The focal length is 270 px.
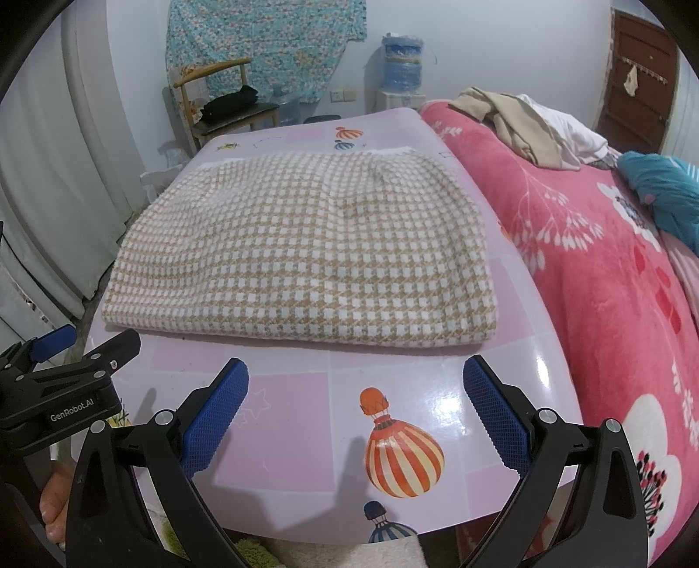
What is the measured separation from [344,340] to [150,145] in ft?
5.965

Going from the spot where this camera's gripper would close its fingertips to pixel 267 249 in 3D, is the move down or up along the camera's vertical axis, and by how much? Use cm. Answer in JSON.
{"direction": "up", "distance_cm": 7.3}

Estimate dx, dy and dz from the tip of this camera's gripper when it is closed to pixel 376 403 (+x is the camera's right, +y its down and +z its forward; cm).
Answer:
(1.7, 4.3, 5.0)

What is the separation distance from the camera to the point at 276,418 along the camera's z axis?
0.575ft

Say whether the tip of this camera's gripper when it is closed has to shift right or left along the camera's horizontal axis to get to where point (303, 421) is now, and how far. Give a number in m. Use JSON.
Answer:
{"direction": "left", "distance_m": 0.035}

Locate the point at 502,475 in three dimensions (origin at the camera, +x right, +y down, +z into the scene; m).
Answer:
(0.109, 0.132, 0.137)

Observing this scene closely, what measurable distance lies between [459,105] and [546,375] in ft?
1.952

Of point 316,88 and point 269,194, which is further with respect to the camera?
point 316,88

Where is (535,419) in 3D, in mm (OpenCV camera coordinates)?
(58, 40, 63)

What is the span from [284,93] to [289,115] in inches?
6.26

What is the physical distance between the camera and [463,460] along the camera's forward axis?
150 millimetres

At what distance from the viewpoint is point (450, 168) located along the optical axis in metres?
0.362

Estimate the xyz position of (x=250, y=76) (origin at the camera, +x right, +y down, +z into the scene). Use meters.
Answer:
(-0.630, -1.345, 1.202)

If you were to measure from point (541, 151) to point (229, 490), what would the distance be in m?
0.652

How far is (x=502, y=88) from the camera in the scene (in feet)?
4.273

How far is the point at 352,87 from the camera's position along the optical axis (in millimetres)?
1407

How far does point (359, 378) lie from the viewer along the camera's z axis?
0.630 feet

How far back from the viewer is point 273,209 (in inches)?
9.95

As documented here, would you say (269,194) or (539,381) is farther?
(269,194)

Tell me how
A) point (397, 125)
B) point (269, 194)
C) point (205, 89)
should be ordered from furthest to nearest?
1. point (205, 89)
2. point (397, 125)
3. point (269, 194)

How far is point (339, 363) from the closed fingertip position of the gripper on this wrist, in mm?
73

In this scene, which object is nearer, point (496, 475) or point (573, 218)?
point (496, 475)

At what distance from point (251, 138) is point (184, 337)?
20.17 inches

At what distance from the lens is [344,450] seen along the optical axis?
0.159m

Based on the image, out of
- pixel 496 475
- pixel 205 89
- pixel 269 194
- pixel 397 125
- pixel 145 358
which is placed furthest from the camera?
pixel 205 89

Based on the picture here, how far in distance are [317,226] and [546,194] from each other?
0.326m

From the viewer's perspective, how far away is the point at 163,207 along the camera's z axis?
0.298m
